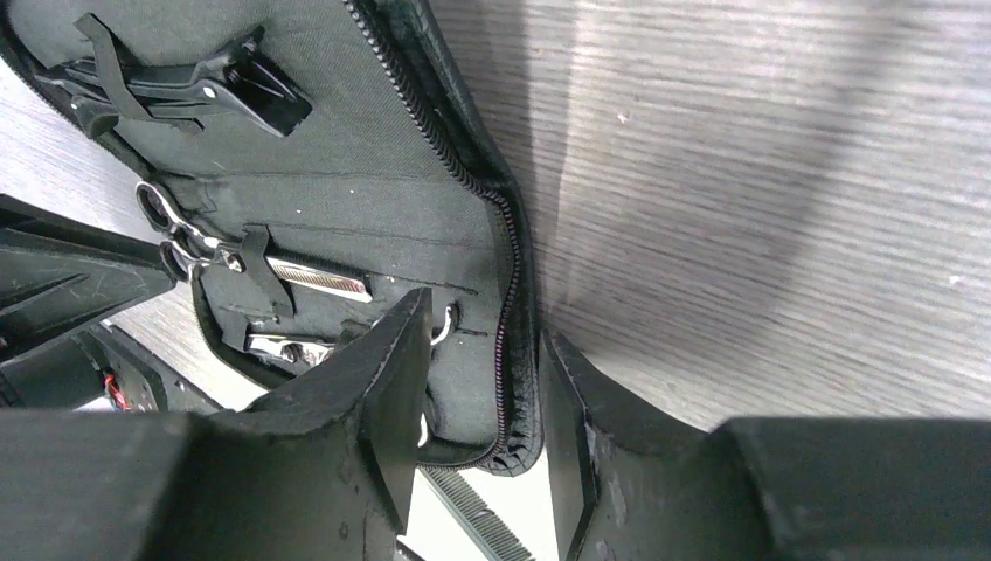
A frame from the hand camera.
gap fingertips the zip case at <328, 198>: 7.5 centimeters
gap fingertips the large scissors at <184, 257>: 18.5 centimeters
